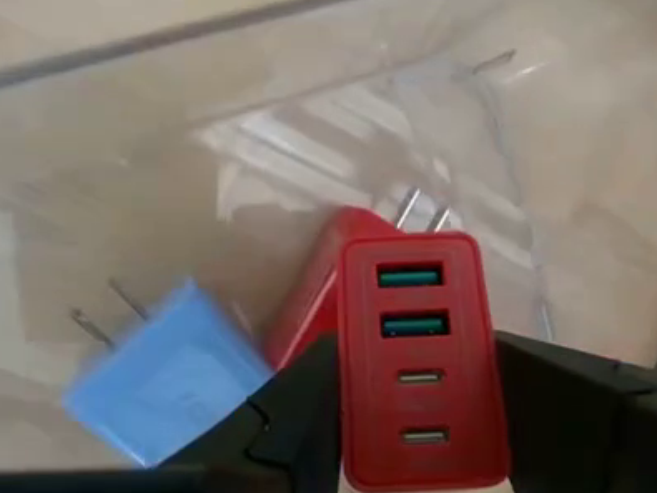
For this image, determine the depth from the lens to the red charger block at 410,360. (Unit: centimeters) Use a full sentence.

The red charger block at 410,360 lies at roughly 9.1 cm from the camera.

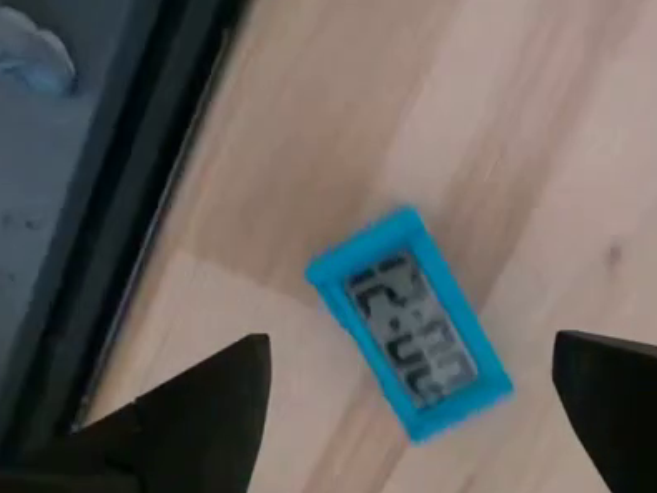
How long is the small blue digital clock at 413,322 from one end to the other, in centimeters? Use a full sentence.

From one end to the other, the small blue digital clock at 413,322 is roughly 6.3 cm.

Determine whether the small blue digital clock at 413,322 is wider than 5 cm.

No

